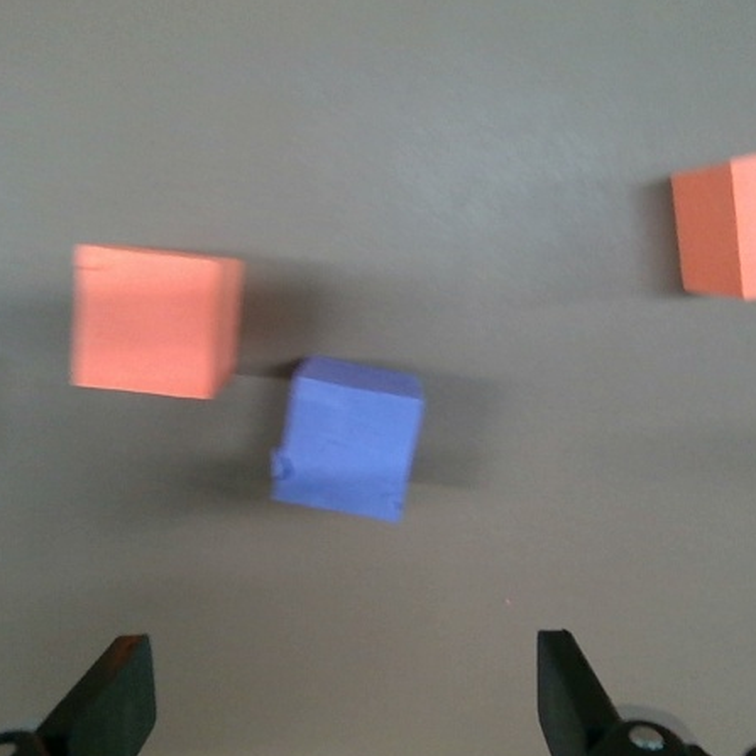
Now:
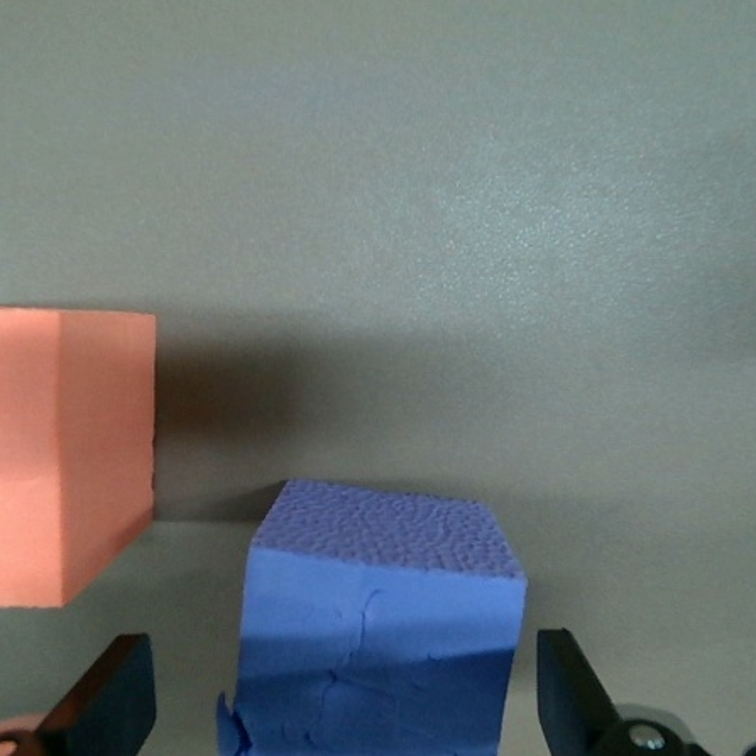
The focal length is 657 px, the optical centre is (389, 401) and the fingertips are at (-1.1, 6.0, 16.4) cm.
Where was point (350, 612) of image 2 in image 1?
[341, 409]
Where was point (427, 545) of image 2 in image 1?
[381, 385]
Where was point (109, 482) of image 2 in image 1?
[221, 350]
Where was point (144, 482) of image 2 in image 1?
[234, 352]
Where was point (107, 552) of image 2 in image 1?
[219, 382]
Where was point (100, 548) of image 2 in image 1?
[217, 380]
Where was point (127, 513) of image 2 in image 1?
[226, 367]
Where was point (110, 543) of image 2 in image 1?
[220, 379]
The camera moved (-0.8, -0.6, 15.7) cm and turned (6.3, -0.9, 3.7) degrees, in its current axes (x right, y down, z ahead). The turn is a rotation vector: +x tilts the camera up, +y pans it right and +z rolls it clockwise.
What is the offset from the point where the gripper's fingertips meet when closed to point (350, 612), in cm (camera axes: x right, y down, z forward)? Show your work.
Match in image 1: (341, 409)
Lens distortion: small
Without the rotation = (341, 409) rotated by (-6.3, 0.9, -3.7) degrees = (354, 484)
Shift in y = 484 − 612 = -128 px
Pixels from centre = 484 − 401 = 83 px
Depth = (focal length × move down − pixels from centre × move ahead) ÷ shift = (657 × (-0.6) − 83 × 15.7) ÷ (-128) = (-394.2 − 1303.1) ÷ (-128) = -1697.3 ÷ (-128) = 13.3 cm
Right of the camera = (x − centre x) × depth ÷ focal length = (350 − 389) × 13.3 ÷ 657 = -0.8 cm
Down from the camera = (y − centre y) × depth ÷ focal length = (612 − 401) × 13.3 ÷ 657 = 4.3 cm
Offset = (right, down, depth) − fingertips = (-0.8, 4.3, 13.3) − (-1.1, 6.0, 16.4) = (0.3, -1.7, -3.1) cm
Would the fingertips close on that exact spot? no
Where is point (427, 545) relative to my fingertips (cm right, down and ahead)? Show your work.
Match in image 1: (381, 385)
Lens distortion: small
Without the rotation = (381, 385) rotated by (-6.3, 0.9, -3.7) degrees = (393, 458)
Shift in y = 458 − 545 = -87 px
Pixels from centre = 458 − 401 = 57 px
Depth = (focal length × move down − pixels from centre × move ahead) ÷ shift = (657 × (-0.6) − 57 × 15.7) ÷ (-87) = (-394.2 − 894.9) ÷ (-87) = -1289.1 ÷ (-87) = 14.8 cm
Right of the camera = (x − centre x) × depth ÷ focal length = (427 − 389) × 14.8 ÷ 657 = 0.9 cm
Down from the camera = (y − centre y) × depth ÷ focal length = (545 − 401) × 14.8 ÷ 657 = 3.2 cm
Offset = (right, down, depth) − fingertips = (0.9, 3.2, 14.8) − (-1.1, 6.0, 16.4) = (2.0, -2.8, -1.6) cm
Would the fingertips close on that exact spot? no
